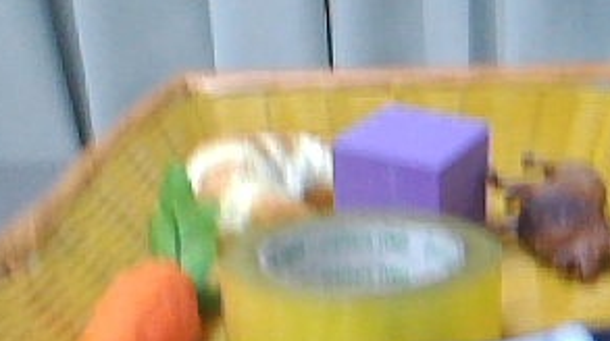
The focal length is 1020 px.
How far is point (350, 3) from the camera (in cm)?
74.1
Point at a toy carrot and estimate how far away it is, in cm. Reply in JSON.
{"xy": [138, 339], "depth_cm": 39.3}
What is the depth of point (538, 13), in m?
0.733
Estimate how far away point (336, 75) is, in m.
0.618
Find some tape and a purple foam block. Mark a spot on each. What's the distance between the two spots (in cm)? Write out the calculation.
Tape: at (327, 294), depth ≈ 36.1 cm
Purple foam block: at (407, 159), depth ≈ 48.6 cm
Difference in the image plane ≈ 6.6 cm
Depth difference = 48.6 - 36.1 = 12.5 cm
Distance = sqrt(difference in the image plane^2 + depth difference^2) = sqrt(6.6^2 + 12.5^2) = 14.1 cm
